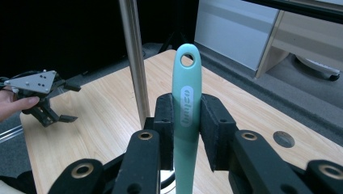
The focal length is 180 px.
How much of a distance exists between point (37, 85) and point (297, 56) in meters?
2.05

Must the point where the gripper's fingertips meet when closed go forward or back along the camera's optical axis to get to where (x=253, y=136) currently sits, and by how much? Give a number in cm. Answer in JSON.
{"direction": "back", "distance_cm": 4.3}

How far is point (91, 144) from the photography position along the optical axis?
0.44 meters

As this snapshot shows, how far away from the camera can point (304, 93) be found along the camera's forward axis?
4.698ft

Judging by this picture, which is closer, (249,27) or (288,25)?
(288,25)

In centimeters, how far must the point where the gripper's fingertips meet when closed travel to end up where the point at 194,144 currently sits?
2.5

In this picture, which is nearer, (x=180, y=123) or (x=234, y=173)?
(x=234, y=173)

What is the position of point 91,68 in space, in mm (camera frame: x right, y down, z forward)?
(-724, -265, 1590)

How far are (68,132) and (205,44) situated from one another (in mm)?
1652

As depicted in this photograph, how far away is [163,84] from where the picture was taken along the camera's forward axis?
60.4 centimetres

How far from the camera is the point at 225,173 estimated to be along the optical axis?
1.244ft

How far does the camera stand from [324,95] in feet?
4.64

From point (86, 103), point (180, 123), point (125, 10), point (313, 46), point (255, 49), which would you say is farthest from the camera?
point (255, 49)

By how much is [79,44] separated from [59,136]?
117.8 cm

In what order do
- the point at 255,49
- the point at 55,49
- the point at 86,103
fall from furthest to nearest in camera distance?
the point at 255,49, the point at 55,49, the point at 86,103

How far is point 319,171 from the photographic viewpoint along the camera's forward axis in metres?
0.05

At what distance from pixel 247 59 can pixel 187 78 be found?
163.5 cm

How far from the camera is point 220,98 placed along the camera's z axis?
54.6 cm

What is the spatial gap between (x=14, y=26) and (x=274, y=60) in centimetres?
201.2

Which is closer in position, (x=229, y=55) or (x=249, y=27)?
(x=249, y=27)

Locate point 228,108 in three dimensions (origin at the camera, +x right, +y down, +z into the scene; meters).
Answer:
(0.170, 0.033, 0.515)

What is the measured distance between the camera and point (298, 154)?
406mm

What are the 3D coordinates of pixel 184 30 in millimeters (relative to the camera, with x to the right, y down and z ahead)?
(124, -629, 1640)

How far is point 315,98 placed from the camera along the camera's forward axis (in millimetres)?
1383

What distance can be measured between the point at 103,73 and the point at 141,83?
1547 millimetres

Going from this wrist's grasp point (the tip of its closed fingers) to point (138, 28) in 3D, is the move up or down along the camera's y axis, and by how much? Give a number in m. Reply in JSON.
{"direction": "up", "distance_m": 0.081}

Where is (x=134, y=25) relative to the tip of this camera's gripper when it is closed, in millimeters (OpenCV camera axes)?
(-46, -82, 68)
